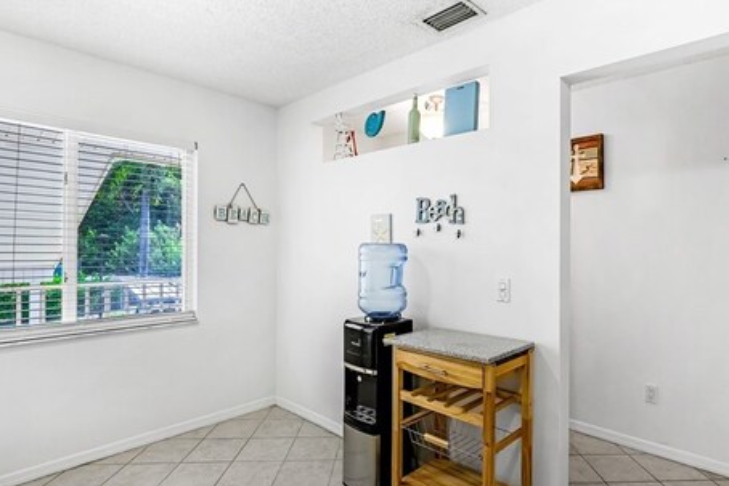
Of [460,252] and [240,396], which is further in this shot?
[240,396]

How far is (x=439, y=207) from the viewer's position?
2429mm

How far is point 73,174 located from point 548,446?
3164 mm

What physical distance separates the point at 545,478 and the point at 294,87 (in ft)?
9.84

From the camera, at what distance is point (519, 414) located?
2.00m

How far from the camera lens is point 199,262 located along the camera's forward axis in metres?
3.35

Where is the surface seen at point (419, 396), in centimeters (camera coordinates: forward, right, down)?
(202, 28, 74)

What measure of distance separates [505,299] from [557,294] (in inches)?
11.4

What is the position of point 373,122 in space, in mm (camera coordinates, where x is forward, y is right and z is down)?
(3155, 86, -903)

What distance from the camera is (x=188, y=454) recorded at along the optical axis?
290 centimetres

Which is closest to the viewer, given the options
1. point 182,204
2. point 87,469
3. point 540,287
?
point 540,287

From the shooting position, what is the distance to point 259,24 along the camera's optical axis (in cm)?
236

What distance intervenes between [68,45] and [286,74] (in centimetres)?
127

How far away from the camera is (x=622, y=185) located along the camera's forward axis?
2.71 metres

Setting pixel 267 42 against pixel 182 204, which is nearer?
pixel 267 42

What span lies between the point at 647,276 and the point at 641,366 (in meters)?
0.60

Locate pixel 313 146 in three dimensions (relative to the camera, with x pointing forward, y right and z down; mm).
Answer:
(3411, -378, -768)

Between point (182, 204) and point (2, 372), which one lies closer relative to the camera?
point (2, 372)

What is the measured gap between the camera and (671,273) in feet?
8.13

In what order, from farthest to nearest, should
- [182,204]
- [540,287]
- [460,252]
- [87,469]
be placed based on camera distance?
[182,204], [87,469], [460,252], [540,287]

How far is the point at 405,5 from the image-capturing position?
2.08m

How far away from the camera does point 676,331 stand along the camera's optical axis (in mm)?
2449

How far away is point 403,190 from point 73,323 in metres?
2.22
